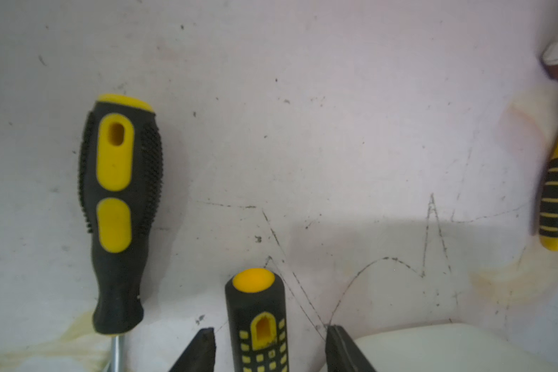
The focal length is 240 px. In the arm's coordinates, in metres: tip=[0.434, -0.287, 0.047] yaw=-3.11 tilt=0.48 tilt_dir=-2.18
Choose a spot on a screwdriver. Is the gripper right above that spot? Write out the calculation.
Screwdriver: pixel (120, 151)
Going straight down, the gripper lands at: (254, 305)
Error right in the picture ≈ -0.050 m
Error up in the picture ≈ 0.069 m
Picture right, in the arm's axes = (cos(yaw), sin(yaw)) = (cos(-3.11), sin(-3.11)) = (-1.000, -0.032)
Picture up, in the arm's axes = (-sin(yaw), cos(yaw)) = (0.032, -1.000)
Move = error right * picture right + error up * picture up = -0.050 * (-1.000, -0.032) + 0.069 * (0.032, -1.000) = (0.052, -0.067) m
Target = tip + move = (0.434, -0.287) + (0.052, -0.067) = (0.486, -0.354) m
Length of the move = sqrt(0.052^2 + (-0.067)^2) = 0.085 m
Lined up (within 0.02 m)? 0.085 >= 0.02, so no
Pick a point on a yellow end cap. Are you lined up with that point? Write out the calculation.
Yellow end cap: pixel (252, 280)
Going straight down, the gripper lands at: (254, 305)
Error right in the picture ≈ -0.005 m
Error up in the picture ≈ 0.020 m
Picture right, in the arm's axes = (cos(yaw), sin(yaw)) = (cos(-3.11), sin(-3.11)) = (-1.000, -0.032)
Picture up, in the arm's axes = (-sin(yaw), cos(yaw)) = (0.032, -1.000)
Move = error right * picture right + error up * picture up = -0.005 * (-1.000, -0.032) + 0.020 * (0.032, -1.000) = (0.006, -0.020) m
Target = tip + move = (0.434, -0.287) + (0.006, -0.020) = (0.440, -0.307) m
Length of the move = sqrt(0.006^2 + (-0.020)^2) = 0.021 m
Lined up (within 0.02 m)? 0.021 >= 0.02, so no
